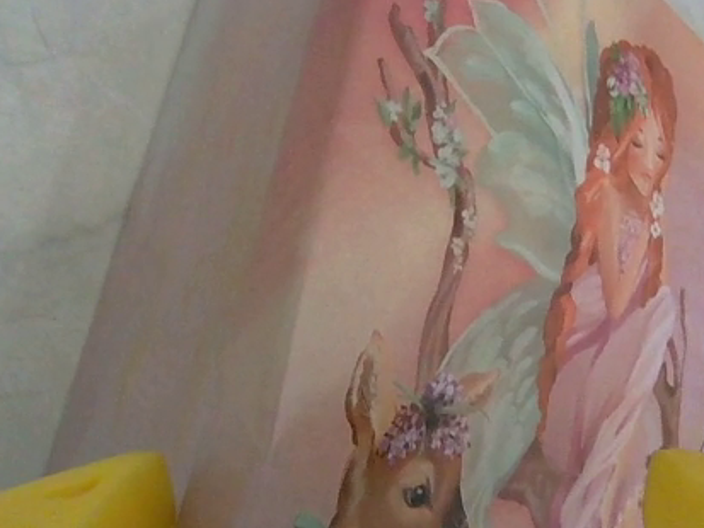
The point at [145, 271] farther than the point at [316, 283] by? Report lengths in mm. 47mm
Guess how far the pink tin at [549, 164] is from the lens. Report lengths in mm. 119mm
Please compute the straight-line distance between the point at [413, 103] and the point at [316, 283]. Report lengths in mm. 32mm
Compute the depth of the point at [534, 208] in camera coordinates. Report lengths in mm. 116mm
